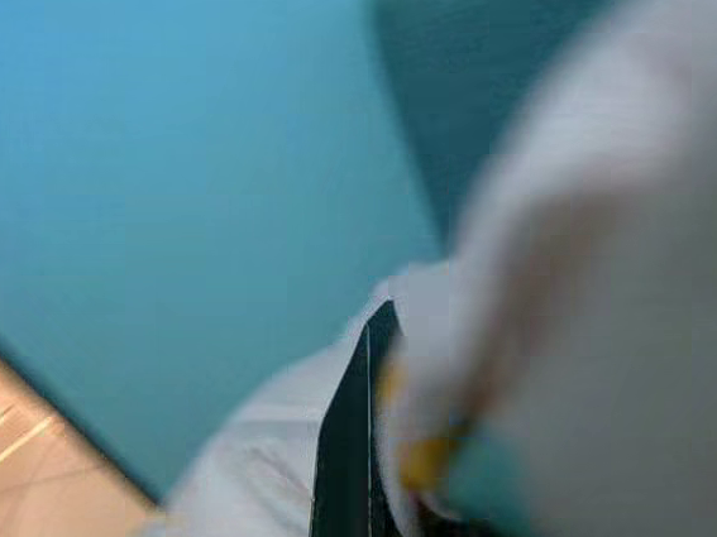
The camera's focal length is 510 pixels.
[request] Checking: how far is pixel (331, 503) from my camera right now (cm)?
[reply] 6.6 centimeters
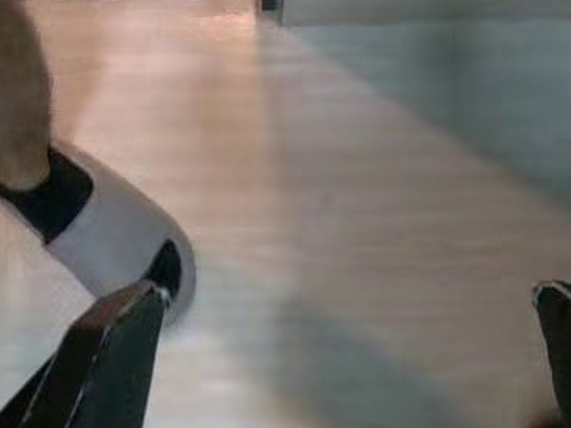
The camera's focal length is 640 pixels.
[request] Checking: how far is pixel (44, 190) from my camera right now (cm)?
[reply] 54.5 centimeters
